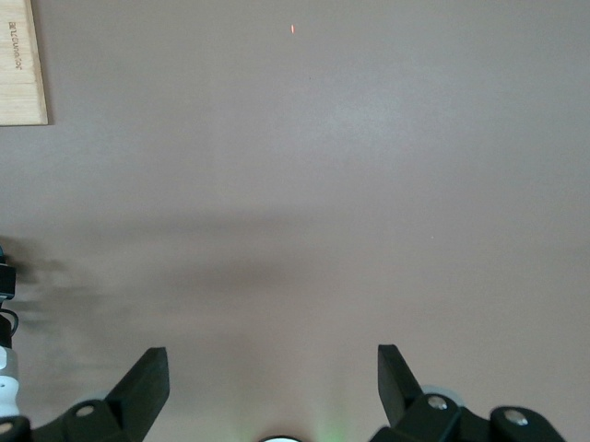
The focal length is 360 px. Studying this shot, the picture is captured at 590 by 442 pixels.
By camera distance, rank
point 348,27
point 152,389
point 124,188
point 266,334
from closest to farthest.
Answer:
point 152,389 < point 348,27 < point 124,188 < point 266,334

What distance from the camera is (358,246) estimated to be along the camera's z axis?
2.032ft

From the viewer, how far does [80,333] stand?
66.5 cm

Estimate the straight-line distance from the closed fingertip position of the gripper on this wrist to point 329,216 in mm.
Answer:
458

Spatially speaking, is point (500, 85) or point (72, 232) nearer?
point (500, 85)

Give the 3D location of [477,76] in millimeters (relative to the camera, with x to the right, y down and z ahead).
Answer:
(288, -232, 564)

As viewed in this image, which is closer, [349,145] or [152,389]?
[152,389]

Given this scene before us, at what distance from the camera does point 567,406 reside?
66.0 centimetres

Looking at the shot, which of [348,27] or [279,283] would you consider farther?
[279,283]

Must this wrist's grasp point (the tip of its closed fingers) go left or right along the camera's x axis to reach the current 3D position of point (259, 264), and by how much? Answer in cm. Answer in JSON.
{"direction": "left", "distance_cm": 5.6}

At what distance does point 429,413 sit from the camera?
100 millimetres

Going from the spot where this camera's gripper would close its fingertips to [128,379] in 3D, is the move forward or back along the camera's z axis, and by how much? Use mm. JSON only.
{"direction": "back", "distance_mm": 42}

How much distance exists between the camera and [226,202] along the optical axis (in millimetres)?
613

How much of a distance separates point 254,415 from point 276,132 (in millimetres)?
534

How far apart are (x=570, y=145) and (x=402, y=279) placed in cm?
35.0

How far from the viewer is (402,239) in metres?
0.615

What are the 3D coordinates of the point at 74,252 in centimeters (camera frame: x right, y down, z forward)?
(-40.2, 5.5, 63.7)

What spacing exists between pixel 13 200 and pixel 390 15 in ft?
2.327

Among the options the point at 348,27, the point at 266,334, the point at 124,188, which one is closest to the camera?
the point at 348,27

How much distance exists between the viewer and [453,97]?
57.1 cm

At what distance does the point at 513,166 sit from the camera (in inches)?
23.10

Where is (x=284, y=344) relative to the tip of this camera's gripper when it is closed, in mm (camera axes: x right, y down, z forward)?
(-13, 166, 492)

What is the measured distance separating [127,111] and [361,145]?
0.393m

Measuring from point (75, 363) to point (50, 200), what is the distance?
314 mm

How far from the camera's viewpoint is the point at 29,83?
583 mm

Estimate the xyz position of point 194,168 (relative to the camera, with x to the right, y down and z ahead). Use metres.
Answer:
(-0.175, -0.092, 0.604)

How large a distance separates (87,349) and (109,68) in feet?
1.673
